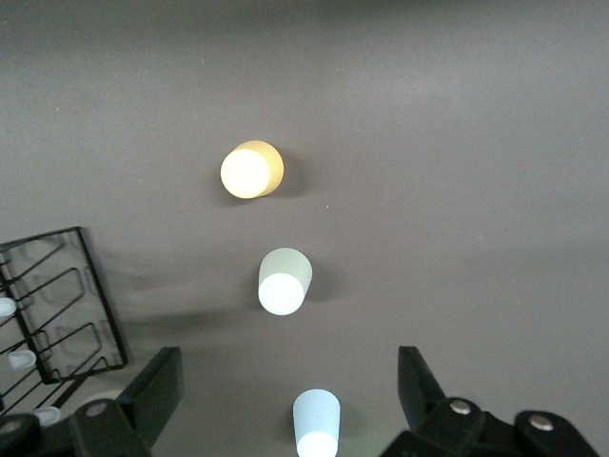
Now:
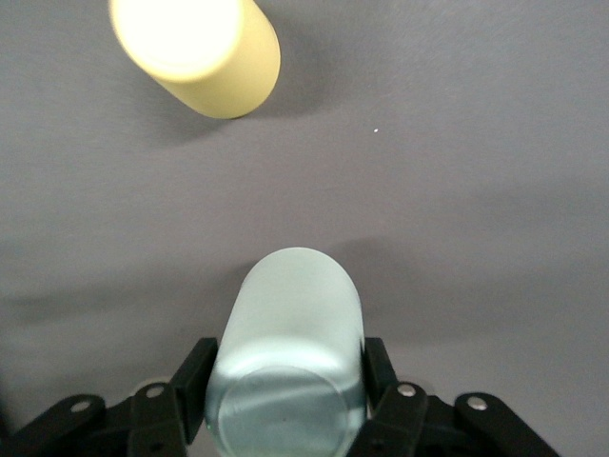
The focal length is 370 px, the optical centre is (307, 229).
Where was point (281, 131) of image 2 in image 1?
[280, 204]
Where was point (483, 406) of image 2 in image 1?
on the gripper
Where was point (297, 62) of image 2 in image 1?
[289, 173]
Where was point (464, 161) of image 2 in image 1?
[368, 223]
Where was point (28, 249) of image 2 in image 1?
[150, 253]
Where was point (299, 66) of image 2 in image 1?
[290, 175]
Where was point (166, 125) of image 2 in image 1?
[224, 198]
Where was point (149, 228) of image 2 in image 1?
[212, 246]
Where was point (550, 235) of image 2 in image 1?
[411, 261]
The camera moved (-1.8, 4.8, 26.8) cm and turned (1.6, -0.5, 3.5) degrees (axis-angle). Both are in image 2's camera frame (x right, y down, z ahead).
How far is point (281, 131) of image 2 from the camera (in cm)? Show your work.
Same point in image 1: (280, 204)
Lens distortion: small
Without the rotation = (280, 204) rotated by (-1.6, 0.5, -3.5) degrees = (282, 216)
Disparity in y = 216 - 131 = 85 px
Pixels from centre = 216 - 229 = -13 px
Depth = (focal length × move down - pixels from centre × move ahead) / disparity = (370 × 4.8 - (-13) × 26.8) / 85 = (1776 - (-348.4)) / 85 = 2124.4 / 85 = 25.0 cm
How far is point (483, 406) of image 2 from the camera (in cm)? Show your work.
Same point in image 1: it moves with the camera, so can't triangulate
Depth ≈ 10.2 cm
